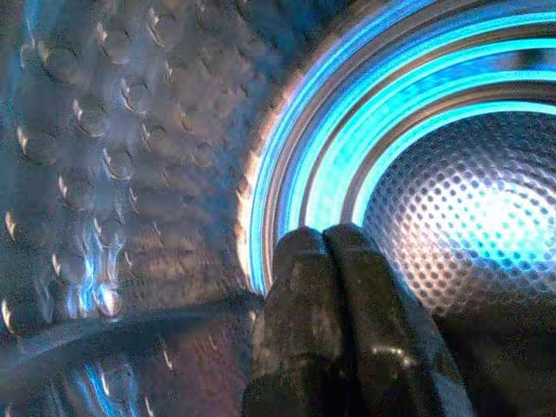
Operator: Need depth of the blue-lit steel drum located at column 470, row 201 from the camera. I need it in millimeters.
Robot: 431 millimeters
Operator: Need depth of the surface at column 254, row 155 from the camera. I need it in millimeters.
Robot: 485 millimeters
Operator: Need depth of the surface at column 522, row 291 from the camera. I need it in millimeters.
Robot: 393 millimeters
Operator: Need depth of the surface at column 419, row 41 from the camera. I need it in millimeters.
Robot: 435 millimeters
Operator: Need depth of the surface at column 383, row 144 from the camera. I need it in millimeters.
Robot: 497 millimeters
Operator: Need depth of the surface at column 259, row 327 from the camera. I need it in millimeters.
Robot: 64 millimeters
